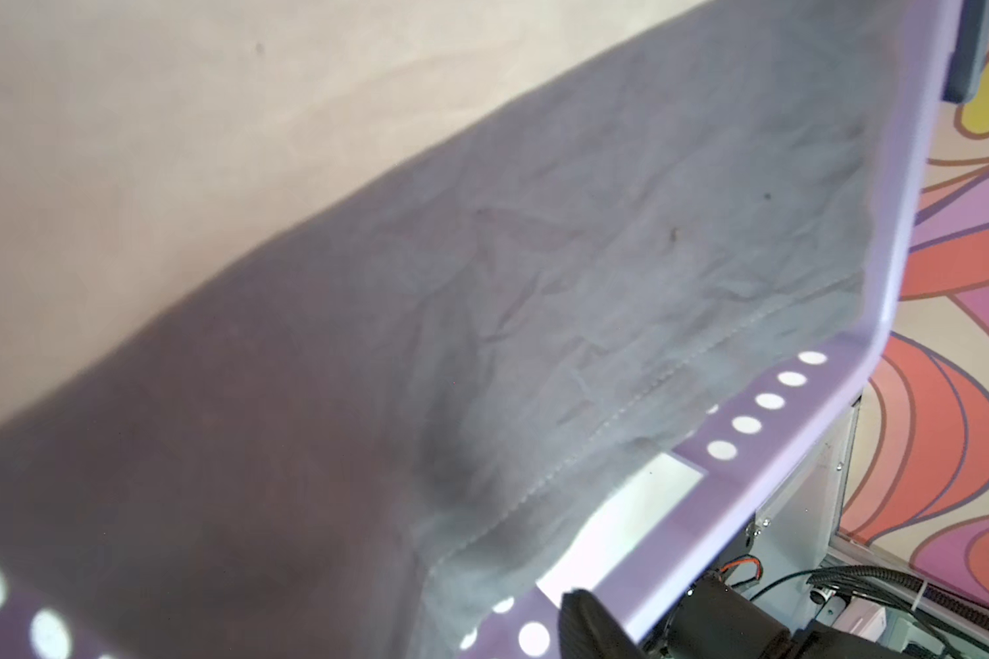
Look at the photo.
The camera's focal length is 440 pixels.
How far across, left or right, is the pillowcase at (554, 320) from the jaws? (Unit: centimeters) Digits only. Use signs: + is left. -> -2.4
How far should I advance the hand so its fingertips are level with the pillowcase at (554, 320)? (Unit: centimeters) Digits only. -> 2.1
Measure how far the pillowcase at (554, 320) sits above or below the gripper's centerline in the wrist view. (Unit: centimeters) Digits only. Positive means up. -> 5.5
